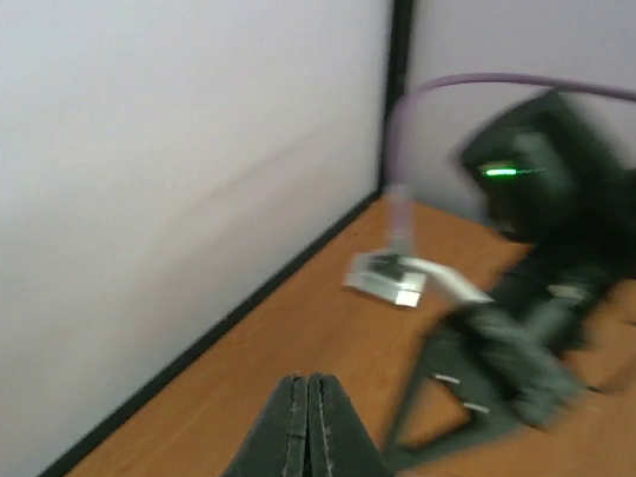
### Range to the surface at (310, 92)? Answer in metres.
Approximately 0.586 m

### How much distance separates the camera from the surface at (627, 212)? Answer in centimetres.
Approximately 23.8 cm

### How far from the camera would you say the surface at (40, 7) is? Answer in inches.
Approximately 11.8 in

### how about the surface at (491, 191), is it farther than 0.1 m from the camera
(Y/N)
Y

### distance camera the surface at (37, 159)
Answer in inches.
Approximately 13.2 in

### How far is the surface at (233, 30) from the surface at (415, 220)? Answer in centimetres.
Approximately 42.4 cm

